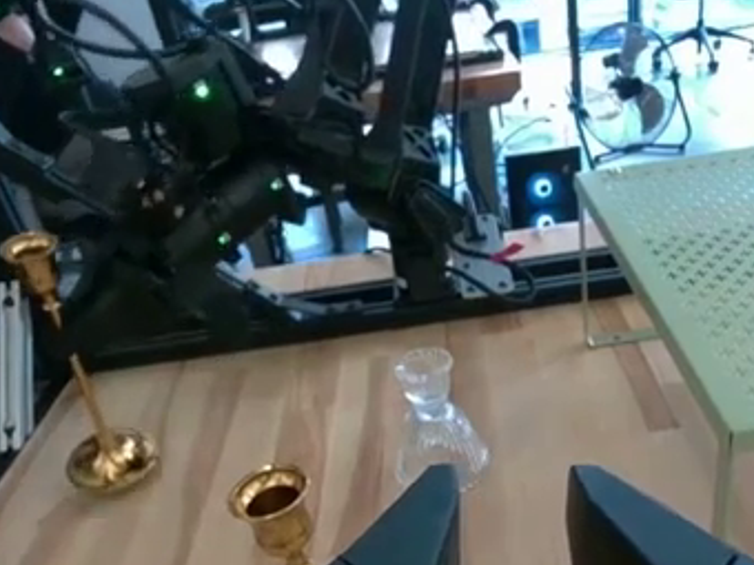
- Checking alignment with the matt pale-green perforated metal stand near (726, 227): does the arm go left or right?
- Right
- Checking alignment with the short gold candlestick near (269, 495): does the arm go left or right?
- Left
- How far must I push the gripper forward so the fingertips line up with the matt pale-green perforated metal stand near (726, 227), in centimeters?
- Roughly 35.5 cm
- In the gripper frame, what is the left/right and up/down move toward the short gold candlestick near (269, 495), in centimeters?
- Left: 8.8 cm; down: 9.2 cm
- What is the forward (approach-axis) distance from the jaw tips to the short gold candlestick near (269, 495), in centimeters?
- Roughly 16.4 cm
